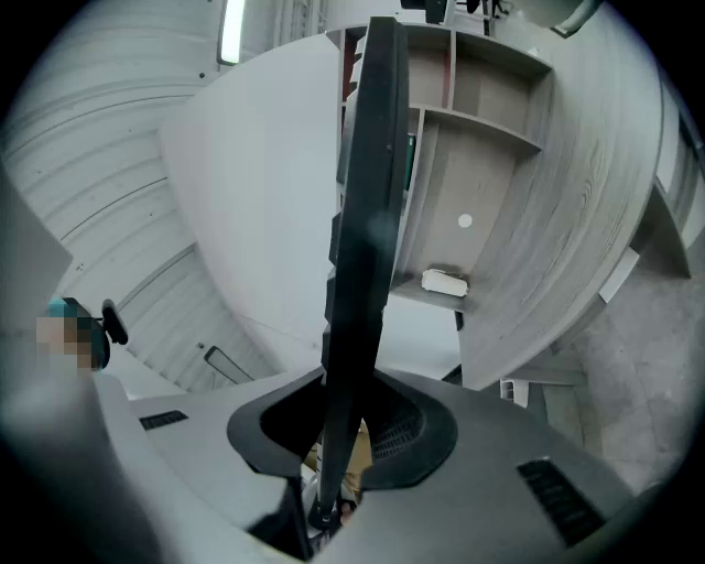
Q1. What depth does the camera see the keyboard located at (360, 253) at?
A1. From the viewpoint of this photo, the keyboard located at (360, 253) is 6.4 centimetres away.

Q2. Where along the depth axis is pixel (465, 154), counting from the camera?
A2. The camera sees pixel (465, 154) at a depth of 19.6 centimetres.

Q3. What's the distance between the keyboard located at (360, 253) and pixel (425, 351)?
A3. Between the keyboard located at (360, 253) and pixel (425, 351), the distance is 56.4 centimetres.

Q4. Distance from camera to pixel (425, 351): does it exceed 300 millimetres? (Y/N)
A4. Y

